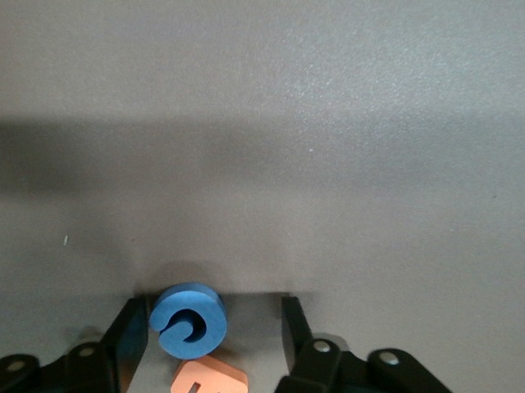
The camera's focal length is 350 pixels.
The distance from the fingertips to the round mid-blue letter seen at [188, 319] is 1.9 cm.
